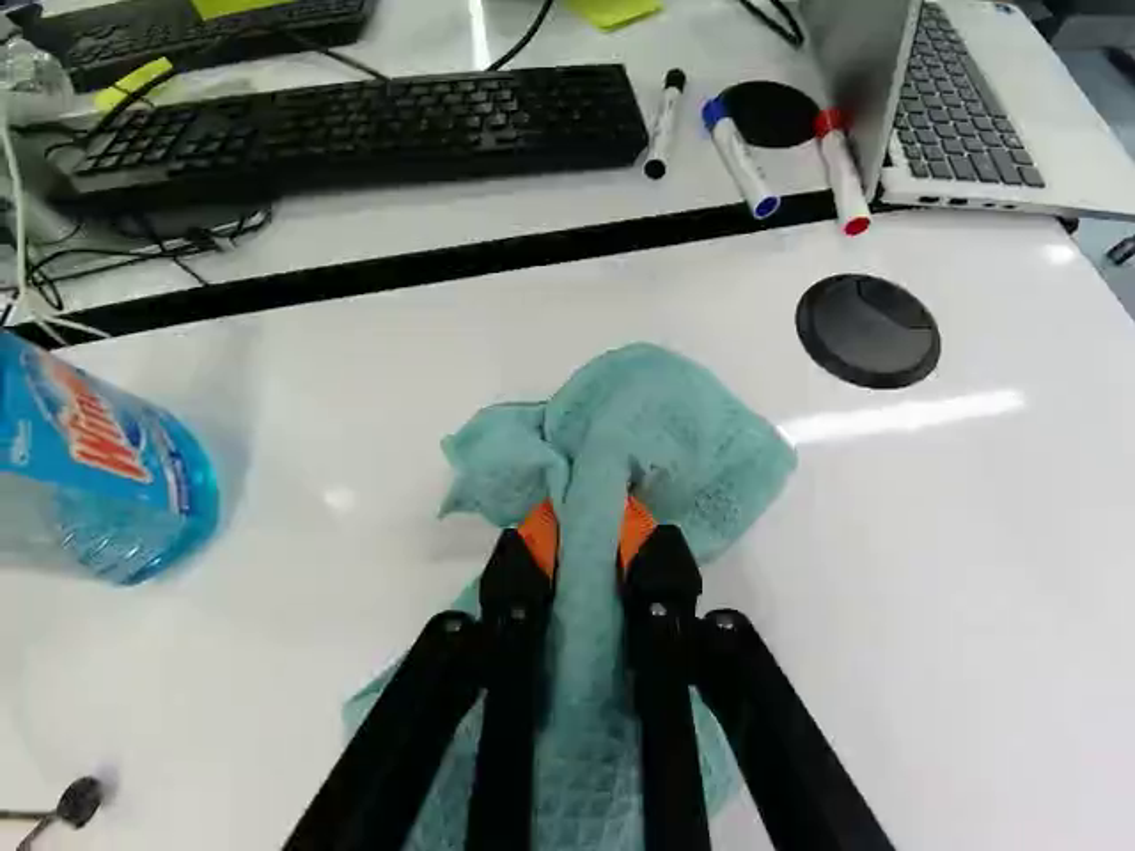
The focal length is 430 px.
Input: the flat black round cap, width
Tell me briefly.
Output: To grasp the flat black round cap, the gripper must open about 9.1 centimeters.
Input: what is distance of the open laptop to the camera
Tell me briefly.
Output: The camera sees the open laptop at a depth of 32.6 centimeters.
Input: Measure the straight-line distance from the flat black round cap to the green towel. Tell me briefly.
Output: Going straight from the flat black round cap to the green towel covers 18.6 centimeters.
